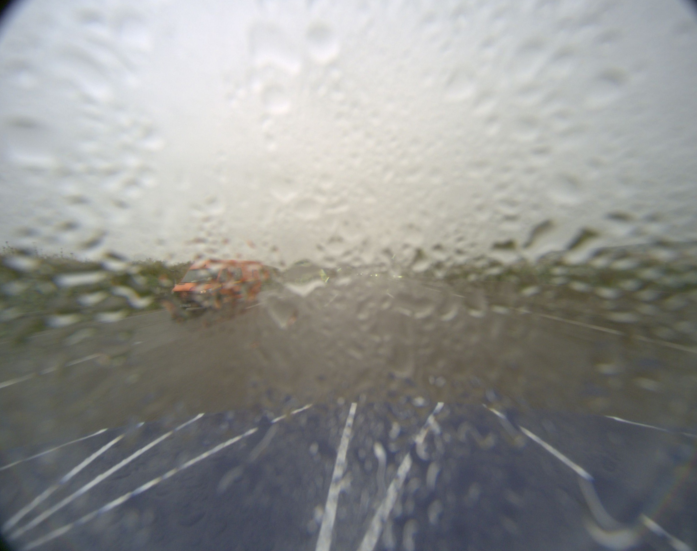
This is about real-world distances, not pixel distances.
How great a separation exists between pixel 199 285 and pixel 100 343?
213 inches

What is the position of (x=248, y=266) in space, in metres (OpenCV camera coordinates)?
(-6.40, -0.58, 16.57)

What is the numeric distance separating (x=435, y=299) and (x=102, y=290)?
19.9 metres

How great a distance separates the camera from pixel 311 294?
1980cm

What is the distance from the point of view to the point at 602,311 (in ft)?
23.0

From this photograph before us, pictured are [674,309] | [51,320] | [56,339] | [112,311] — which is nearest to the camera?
[674,309]

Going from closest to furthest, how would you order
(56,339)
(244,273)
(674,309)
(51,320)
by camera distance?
(674,309) < (56,339) < (51,320) < (244,273)

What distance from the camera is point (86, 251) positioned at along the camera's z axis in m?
17.3

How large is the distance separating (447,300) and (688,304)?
28.2 feet

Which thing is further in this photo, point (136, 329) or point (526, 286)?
point (526, 286)

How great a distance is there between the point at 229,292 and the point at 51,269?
35.1 ft

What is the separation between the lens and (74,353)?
20.8 ft

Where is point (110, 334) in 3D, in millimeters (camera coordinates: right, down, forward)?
(-7661, 1895, 8451)

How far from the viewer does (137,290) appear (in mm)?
18189

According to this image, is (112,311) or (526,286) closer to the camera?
(526,286)

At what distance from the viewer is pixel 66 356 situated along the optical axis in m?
6.08

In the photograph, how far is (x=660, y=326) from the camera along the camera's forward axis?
219 inches

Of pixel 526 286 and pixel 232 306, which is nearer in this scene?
pixel 526 286

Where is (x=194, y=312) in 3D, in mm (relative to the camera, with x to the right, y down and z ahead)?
(-7469, 1785, 12634)

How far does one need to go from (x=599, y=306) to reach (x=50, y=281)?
24121mm

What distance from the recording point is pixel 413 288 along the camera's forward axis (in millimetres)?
23735

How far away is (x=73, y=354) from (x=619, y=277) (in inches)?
567

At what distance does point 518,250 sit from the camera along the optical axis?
2638 mm
